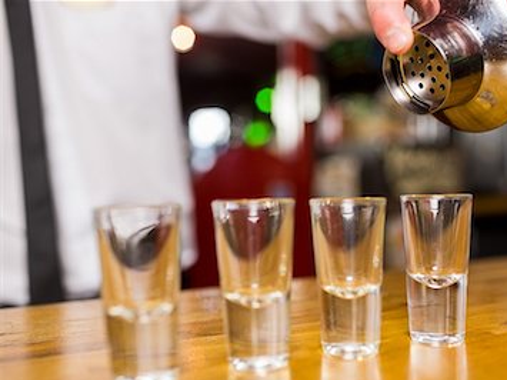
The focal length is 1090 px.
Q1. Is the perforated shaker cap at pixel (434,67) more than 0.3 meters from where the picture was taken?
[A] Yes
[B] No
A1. [A]

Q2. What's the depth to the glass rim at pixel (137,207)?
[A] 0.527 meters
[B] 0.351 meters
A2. [A]

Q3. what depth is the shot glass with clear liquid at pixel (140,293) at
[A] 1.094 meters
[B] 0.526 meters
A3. [B]

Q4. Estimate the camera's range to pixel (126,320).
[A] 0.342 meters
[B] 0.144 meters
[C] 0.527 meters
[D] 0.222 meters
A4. [C]

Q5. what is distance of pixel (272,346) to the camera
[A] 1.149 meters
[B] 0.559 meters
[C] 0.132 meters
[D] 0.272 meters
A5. [B]

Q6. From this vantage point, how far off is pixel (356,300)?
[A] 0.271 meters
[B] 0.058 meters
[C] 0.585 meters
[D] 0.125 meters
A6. [C]

